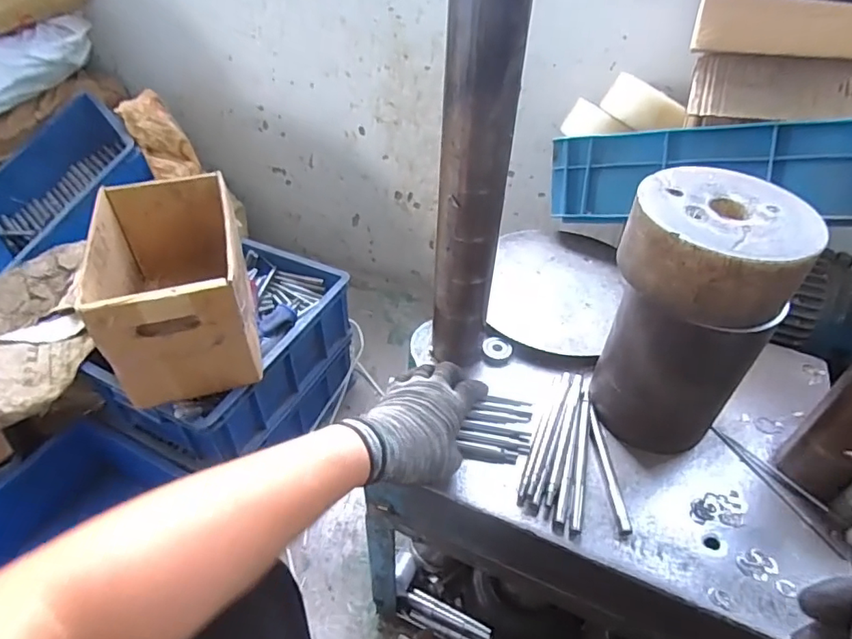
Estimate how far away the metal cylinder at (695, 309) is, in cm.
52.4
